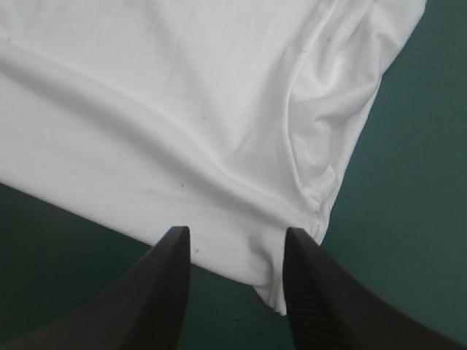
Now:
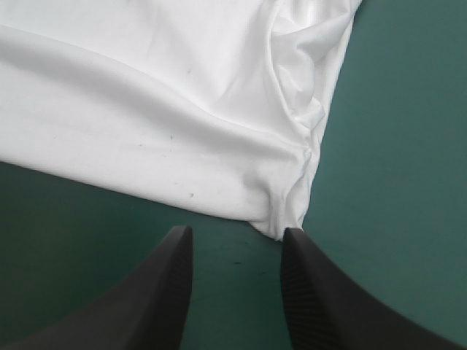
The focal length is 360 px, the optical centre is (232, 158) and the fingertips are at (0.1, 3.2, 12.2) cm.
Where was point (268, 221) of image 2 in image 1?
[269, 289]
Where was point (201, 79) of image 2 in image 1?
[215, 128]
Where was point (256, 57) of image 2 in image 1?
[273, 116]
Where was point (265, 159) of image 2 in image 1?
[271, 226]
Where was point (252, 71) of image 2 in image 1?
[267, 132]
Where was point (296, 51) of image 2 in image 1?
[314, 123]
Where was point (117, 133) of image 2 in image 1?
[129, 175]
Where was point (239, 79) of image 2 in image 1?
[254, 136]
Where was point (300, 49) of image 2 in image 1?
[319, 121]
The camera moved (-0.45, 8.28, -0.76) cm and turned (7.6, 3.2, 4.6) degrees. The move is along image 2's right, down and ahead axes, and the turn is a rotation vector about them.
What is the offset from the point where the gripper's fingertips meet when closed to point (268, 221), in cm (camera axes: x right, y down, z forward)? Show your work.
Same point in image 1: (269, 289)
Lens distortion: small
Without the rotation = (269, 289) rotated by (-7.6, -3.2, -4.6) degrees = (263, 342)
Parallax in y = 342 - 221 = 121 px
Pixels from centre = 342 - 158 = 184 px
Depth = (focal length * move down - pixels from centre * move ahead) / parallax = (360 * 8.28 - 184 * (-0.76)) / 121 = (2980.8 - (-139.84)) / 121 = 3120.64 / 121 = 25.8 cm
Right of the camera = (x - centre x) * depth / focal length = (268 - 232) * 25.8 / 360 = 2.6 cm
Down from the camera = (y - centre y) * depth / focal length = (221 - 158) * 25.8 / 360 = 4.5 cm
Offset = (right, down, depth) - fingertips = (2.6, 4.5, 25.8) - (0.1, 3.2, 12.2) = (2.5, 1.3, 13.6) cm
If I closed now, would that point be between the fingertips? no
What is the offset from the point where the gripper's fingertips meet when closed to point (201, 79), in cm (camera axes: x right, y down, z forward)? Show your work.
Same point in image 1: (215, 128)
Lens distortion: small
Without the rotation = (215, 128) rotated by (-7.6, -3.2, -4.6) degrees = (194, 178)
Parallax in y = 178 - 79 = 99 px
Pixels from centre = 178 - 158 = 20 px
Depth = (focal length * move down - pixels from centre * move ahead) / parallax = (360 * 8.28 - 20 * (-0.76)) / 99 = (2980.8 - (-15.2)) / 99 = 2996 / 99 = 30.3 cm
Right of the camera = (x - centre x) * depth / focal length = (201 - 232) * 30.3 / 360 = -2.6 cm
Down from the camera = (y - centre y) * depth / focal length = (79 - 158) * 30.3 / 360 = -6.6 cm
Offset = (right, down, depth) - fingertips = (-2.6, -6.6, 30.3) - (0.1, 3.2, 12.2) = (-2.7, -9.8, 18.1) cm
If I closed now, would that point be between the fingertips? no
